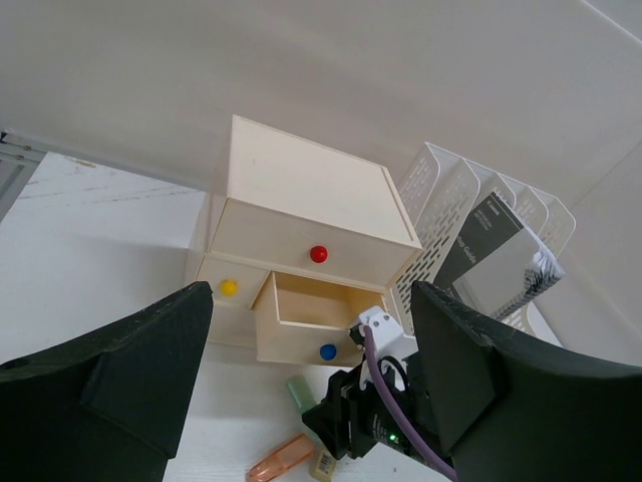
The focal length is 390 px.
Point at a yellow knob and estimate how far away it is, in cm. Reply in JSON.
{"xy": [228, 288], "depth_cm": 44.4}
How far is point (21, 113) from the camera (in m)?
0.627
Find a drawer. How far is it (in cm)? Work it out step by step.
Pixel: (217, 271)
Edges: (197, 276), (259, 291)
Span in the image = √((259 - 197)² + (291 - 276)²) = 64 px
Actual span ≈ 7.2 cm
Depth = focal length · actual span / span in the image = 390 · 7.2 / 64 = 43.9 cm
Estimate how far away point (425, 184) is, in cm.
60.7
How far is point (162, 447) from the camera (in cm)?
10.3
